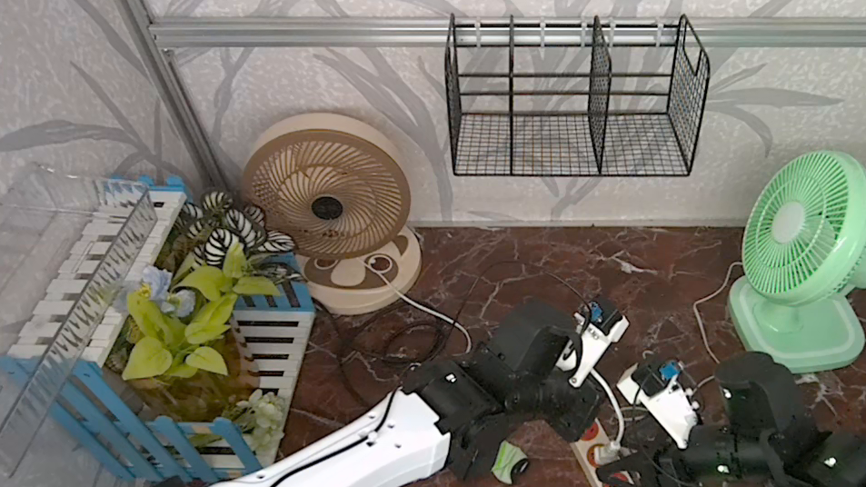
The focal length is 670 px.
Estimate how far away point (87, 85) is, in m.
0.864
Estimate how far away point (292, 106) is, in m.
1.078
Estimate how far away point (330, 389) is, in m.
1.014
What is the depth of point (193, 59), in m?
1.008
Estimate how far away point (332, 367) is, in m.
1.039
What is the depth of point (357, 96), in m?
1.071
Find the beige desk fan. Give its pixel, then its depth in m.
(333, 190), 0.938 m
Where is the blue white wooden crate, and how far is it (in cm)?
(158, 344), 75.6 cm
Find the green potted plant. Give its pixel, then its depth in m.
(175, 320), 0.814 m
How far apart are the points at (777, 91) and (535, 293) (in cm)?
50.9
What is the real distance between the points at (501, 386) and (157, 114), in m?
0.771
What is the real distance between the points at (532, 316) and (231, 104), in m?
0.749
